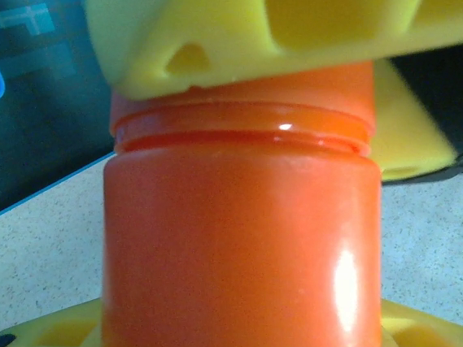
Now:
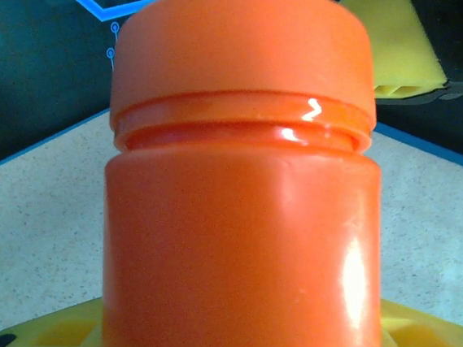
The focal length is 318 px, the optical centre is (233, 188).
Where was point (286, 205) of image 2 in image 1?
moved
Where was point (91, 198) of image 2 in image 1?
hidden
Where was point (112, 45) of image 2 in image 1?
hidden
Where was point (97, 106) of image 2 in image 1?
hidden
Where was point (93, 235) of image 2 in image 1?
hidden
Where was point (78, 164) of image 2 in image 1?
hidden
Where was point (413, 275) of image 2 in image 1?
out of view
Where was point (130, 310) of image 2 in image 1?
on the gripper
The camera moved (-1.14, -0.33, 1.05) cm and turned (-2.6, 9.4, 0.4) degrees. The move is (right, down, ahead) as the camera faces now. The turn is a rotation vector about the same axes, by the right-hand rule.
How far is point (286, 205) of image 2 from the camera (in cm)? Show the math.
In image 1: it moved, so can't triangulate
Estimated depth ≈ 4.6 cm
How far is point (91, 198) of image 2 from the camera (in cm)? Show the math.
In image 1: hidden, so can't triangulate
Estimated depth ≈ 42.7 cm
